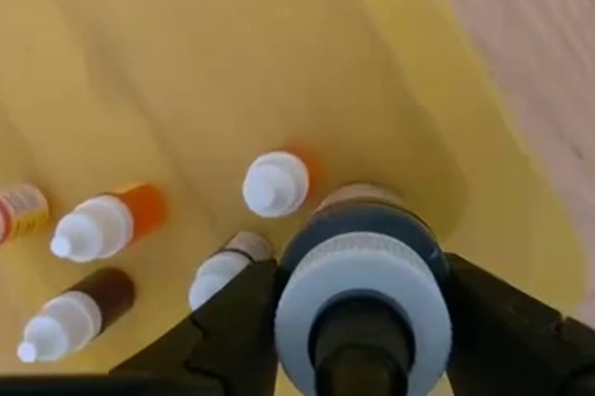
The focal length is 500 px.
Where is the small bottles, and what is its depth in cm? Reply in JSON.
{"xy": [76, 256], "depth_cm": 13.6}
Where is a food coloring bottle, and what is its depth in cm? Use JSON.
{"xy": [361, 313], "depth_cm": 7.3}
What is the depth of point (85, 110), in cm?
17.4
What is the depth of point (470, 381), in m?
0.09
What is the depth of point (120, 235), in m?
0.14
